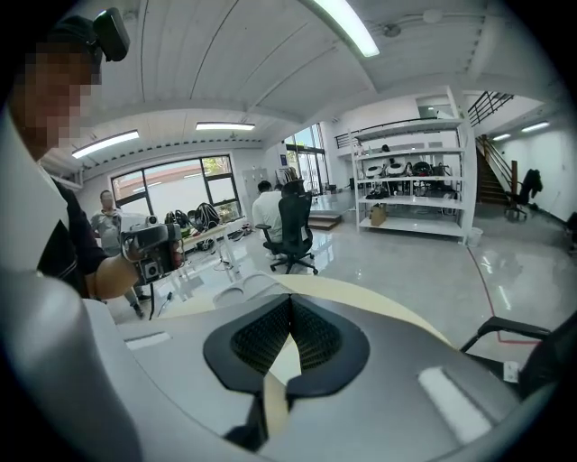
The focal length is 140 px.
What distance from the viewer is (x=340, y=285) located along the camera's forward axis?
45.1 cm

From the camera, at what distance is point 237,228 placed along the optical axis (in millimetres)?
4380

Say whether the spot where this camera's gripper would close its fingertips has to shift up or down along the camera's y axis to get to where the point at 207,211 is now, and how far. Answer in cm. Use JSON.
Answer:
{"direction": "up", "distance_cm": 34.1}

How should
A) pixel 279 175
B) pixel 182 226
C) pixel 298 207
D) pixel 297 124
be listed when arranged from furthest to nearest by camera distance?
pixel 279 175, pixel 297 124, pixel 182 226, pixel 298 207

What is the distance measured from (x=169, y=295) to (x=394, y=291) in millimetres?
3025

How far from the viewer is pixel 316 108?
2.632m

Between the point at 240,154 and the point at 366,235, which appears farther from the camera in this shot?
the point at 240,154

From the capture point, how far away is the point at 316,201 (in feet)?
19.241

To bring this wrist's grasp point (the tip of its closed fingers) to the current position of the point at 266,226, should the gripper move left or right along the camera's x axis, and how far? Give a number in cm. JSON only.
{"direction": "left", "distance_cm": 25.3}

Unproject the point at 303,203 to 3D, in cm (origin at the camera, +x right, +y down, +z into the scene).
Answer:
(14.8, -30.2, 149.4)

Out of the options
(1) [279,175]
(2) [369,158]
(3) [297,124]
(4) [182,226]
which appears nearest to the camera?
(4) [182,226]

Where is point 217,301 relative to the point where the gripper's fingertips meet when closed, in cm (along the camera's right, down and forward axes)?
(-22.4, 17.5, 27.2)

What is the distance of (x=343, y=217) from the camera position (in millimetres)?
3591

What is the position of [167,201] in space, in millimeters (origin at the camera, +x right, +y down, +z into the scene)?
(-3570, -842, 3139)

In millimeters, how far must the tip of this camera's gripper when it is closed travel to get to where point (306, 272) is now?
1776

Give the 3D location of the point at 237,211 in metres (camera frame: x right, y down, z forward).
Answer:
(-1.896, -0.688, 4.730)

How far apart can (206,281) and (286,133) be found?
4387mm

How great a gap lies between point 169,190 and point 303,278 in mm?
4632

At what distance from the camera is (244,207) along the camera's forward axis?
14.615 feet

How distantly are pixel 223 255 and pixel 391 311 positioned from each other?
3.146 metres

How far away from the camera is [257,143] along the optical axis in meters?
4.419

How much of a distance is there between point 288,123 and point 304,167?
2603 mm

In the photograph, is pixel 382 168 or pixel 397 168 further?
pixel 382 168

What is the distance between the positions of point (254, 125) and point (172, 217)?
243.1 cm

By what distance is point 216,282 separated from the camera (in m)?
1.957

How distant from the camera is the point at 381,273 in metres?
1.443

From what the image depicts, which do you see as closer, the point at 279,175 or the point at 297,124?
the point at 297,124
